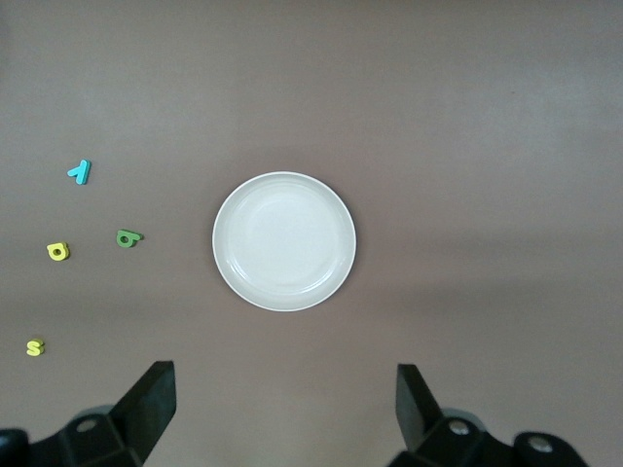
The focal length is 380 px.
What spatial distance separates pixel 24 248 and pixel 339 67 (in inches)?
20.60

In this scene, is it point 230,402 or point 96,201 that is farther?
point 230,402

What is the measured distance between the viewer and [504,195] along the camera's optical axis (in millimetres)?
531

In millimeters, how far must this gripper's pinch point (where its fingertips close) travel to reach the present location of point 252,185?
380

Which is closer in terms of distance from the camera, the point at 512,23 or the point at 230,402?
the point at 512,23

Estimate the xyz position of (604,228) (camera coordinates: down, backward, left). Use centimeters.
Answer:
(-1.0, -53.9, -41.9)

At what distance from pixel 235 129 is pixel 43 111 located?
0.27m

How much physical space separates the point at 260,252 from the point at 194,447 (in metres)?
0.35

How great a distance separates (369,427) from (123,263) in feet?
1.51

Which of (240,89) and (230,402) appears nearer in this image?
(240,89)

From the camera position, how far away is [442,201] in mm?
533

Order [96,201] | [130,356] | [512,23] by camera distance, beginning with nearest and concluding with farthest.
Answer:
[512,23] → [96,201] → [130,356]

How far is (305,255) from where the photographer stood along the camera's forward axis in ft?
1.79

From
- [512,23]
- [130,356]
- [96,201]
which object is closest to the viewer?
[512,23]

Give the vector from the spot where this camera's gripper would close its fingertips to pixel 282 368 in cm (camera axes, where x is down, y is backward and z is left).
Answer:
(14.8, -42.1, 3.8)

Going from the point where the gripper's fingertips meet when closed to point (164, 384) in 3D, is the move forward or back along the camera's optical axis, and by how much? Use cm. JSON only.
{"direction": "back", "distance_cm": 2.5}

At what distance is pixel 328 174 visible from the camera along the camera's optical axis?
0.53 meters

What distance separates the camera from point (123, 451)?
90mm

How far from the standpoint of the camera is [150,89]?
0.51 meters

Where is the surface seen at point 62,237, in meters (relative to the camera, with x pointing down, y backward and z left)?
(0.004, -0.547, 0.368)

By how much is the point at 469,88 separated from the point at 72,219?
0.59m

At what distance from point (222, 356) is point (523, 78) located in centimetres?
58.7

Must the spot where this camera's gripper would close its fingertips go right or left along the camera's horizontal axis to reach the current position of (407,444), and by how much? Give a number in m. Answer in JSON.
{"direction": "right", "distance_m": 0.044}

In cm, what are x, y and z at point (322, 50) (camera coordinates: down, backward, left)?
(-24.5, -49.5, -1.2)

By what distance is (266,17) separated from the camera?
0.49 metres

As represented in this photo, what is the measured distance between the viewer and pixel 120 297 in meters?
0.56

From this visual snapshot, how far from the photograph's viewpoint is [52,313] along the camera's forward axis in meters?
0.57
